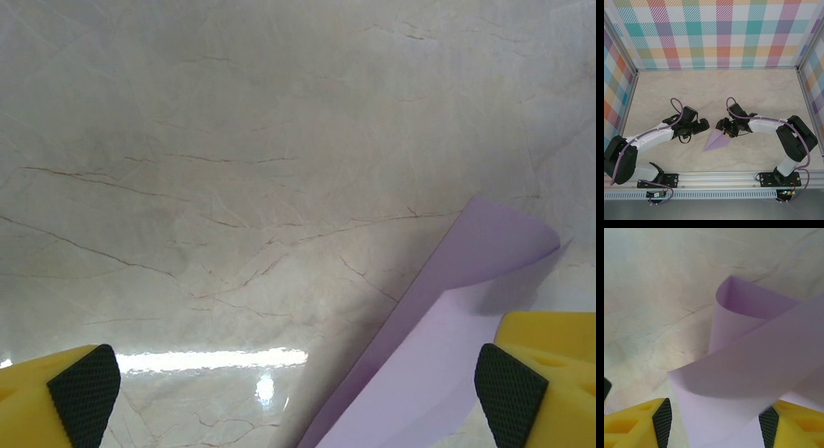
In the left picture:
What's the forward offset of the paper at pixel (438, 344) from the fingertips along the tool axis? around 7.2 cm
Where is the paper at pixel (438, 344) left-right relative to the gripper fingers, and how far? 7.4 cm to the right
